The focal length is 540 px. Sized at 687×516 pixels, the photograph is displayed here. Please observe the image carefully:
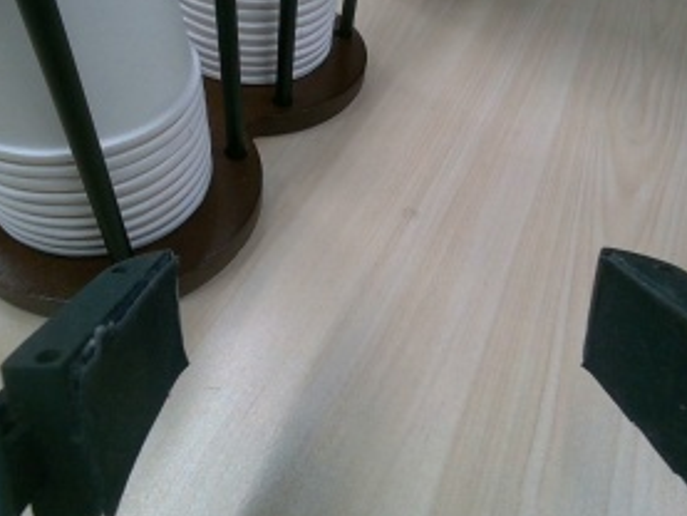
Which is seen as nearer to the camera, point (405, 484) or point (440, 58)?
point (405, 484)

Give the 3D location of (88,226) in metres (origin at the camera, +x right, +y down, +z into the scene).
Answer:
(-0.075, -0.009, 0.156)

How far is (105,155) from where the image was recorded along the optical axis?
0.140 metres

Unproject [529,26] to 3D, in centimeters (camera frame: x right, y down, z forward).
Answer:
(11.1, -13.8, 31.9)

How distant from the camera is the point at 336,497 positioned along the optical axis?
0.477 ft

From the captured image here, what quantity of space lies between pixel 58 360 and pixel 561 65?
0.303m

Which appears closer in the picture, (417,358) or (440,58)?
(417,358)

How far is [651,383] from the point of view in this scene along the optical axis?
3.26 inches

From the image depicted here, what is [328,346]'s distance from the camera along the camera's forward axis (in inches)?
6.80

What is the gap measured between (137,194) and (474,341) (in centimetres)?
11.6

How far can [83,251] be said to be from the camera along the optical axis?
0.165m

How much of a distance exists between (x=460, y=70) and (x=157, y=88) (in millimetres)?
185

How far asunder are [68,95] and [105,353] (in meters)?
0.067

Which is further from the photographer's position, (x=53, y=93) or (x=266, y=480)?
(x=266, y=480)

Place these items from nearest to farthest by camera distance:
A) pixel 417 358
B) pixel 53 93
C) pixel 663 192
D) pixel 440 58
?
pixel 53 93 → pixel 417 358 → pixel 663 192 → pixel 440 58

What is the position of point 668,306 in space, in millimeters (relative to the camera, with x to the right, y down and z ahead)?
(47, 7, 78)

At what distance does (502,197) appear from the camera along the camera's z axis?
22.4cm

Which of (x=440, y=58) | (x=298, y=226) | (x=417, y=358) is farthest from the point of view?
(x=440, y=58)

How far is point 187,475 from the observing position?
0.144 meters

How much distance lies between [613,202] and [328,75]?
0.447 feet

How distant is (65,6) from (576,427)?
17.7 centimetres

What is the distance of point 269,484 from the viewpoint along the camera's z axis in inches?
5.70

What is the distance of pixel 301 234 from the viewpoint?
0.653 ft
